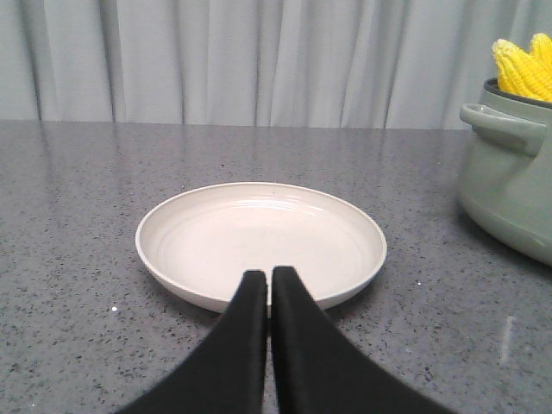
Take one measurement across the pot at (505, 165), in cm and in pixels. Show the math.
Real size ≈ 12.8 cm
Opposite edges: (505, 92), (505, 243)
Apparent size = 243 - 92 = 151 px
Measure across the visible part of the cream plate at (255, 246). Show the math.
Real size ≈ 19.0 cm
Opposite edges: (138, 250), (385, 242)
Apparent size = √((385 - 138)² + (250 - 242)²) = 247 px
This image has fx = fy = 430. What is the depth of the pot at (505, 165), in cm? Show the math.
Depth = focal length × real size / apparent size = 430 × 12.8 / 151 = 36.5 cm
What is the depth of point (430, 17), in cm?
73.2
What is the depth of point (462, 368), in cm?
26.0
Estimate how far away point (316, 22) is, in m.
0.735
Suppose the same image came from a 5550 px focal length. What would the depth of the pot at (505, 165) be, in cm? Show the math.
Depth = focal length × real size / apparent size = 5550 × 12.8 / 151 = 470.5 cm
